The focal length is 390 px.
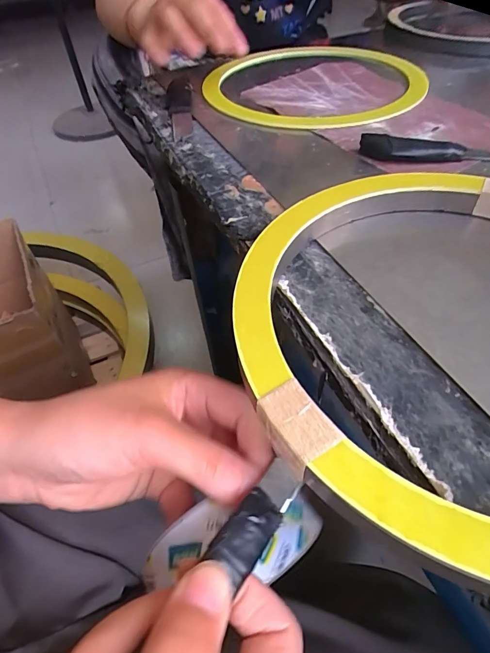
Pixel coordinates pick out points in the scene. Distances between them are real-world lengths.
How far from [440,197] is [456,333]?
0.105 metres

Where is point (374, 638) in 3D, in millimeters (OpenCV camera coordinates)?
(94, 227, 281)

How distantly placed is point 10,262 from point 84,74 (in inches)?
54.39

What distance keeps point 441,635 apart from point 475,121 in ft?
1.326

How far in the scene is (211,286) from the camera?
1.876 ft

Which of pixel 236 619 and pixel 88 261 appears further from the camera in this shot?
pixel 88 261

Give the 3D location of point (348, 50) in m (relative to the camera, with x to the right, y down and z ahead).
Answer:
(0.117, -0.313, 0.437)

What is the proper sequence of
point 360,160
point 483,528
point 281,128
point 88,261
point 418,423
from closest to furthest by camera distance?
point 483,528, point 418,423, point 360,160, point 281,128, point 88,261

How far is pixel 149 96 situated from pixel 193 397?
1.104 feet

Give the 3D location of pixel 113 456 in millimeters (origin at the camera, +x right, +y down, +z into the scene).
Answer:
(-56, 55, 164)

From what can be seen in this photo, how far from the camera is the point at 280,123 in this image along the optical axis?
33.6 cm

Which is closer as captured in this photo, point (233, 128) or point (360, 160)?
point (360, 160)

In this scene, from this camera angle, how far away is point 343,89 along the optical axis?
0.378 m

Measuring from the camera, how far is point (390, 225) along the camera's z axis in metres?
0.258

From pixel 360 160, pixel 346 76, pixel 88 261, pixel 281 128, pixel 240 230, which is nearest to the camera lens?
pixel 240 230

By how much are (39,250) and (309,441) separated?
43.51 inches

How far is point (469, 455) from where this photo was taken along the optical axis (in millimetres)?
153

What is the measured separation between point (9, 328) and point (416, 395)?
669mm

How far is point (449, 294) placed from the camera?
0.204 metres

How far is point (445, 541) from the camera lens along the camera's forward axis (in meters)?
0.118

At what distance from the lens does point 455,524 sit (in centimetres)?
12.0

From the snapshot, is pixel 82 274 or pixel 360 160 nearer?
pixel 360 160

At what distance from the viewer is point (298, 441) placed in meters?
0.140
